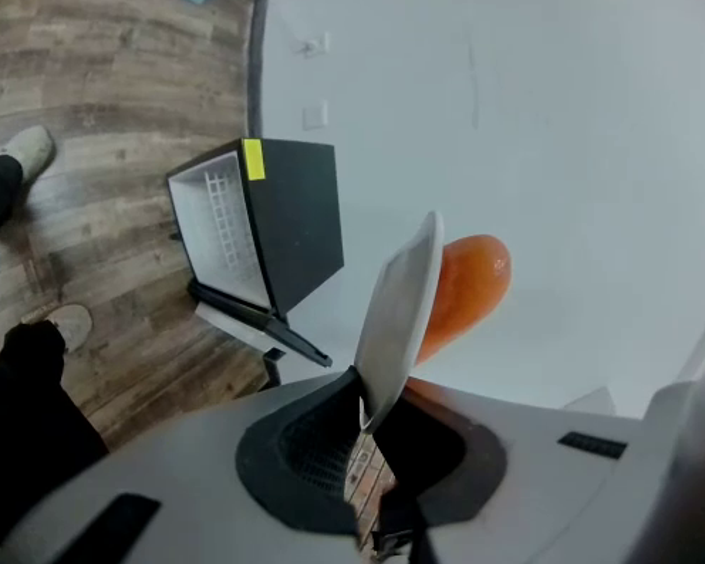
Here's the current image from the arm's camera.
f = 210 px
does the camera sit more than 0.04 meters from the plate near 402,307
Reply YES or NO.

YES.

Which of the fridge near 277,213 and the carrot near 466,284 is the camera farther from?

The fridge.

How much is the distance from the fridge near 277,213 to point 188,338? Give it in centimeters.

66.5 centimeters.

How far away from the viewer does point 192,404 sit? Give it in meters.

0.743 meters.

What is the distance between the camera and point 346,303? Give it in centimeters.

85.6 centimeters.

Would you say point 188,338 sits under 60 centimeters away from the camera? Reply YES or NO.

NO.

